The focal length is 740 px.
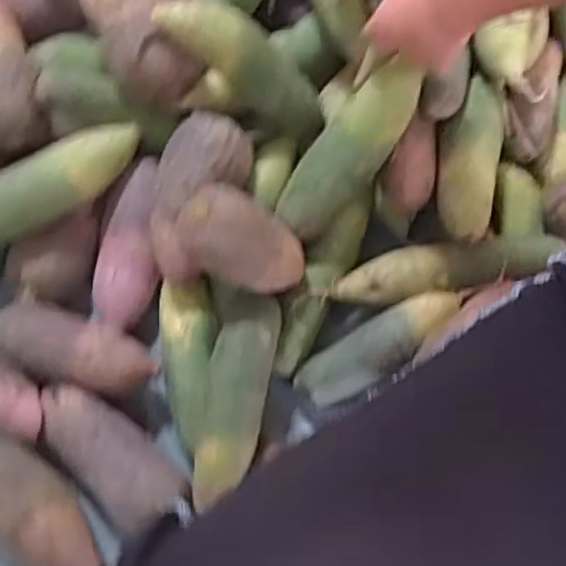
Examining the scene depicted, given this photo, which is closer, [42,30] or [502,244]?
[502,244]

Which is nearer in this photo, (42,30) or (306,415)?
(306,415)

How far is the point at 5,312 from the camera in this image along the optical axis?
69.4 centimetres

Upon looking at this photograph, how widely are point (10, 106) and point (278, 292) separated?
303 mm

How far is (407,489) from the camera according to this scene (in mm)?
363

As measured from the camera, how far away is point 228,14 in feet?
2.209

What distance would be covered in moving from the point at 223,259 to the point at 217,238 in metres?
0.025

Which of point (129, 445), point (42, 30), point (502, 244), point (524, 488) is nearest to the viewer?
point (524, 488)

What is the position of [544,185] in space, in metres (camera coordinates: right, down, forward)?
(0.264, -0.097, 0.764)

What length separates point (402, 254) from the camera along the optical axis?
2.324ft

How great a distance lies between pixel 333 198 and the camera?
0.698 m

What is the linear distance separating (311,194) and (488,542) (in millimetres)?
405

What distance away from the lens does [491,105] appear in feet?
2.349

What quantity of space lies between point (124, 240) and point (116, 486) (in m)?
0.240

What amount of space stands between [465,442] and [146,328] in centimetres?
48.4

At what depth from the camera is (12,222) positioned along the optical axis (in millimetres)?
677

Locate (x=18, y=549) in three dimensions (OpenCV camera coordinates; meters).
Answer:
(-0.225, 0.227, 0.607)

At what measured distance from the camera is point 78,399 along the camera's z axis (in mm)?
666

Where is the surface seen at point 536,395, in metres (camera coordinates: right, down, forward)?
(0.130, 0.059, 0.381)

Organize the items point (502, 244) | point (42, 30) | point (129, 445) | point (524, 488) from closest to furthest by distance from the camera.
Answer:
point (524, 488) → point (129, 445) → point (502, 244) → point (42, 30)

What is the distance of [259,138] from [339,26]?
13.1 cm

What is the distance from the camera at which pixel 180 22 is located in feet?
2.165
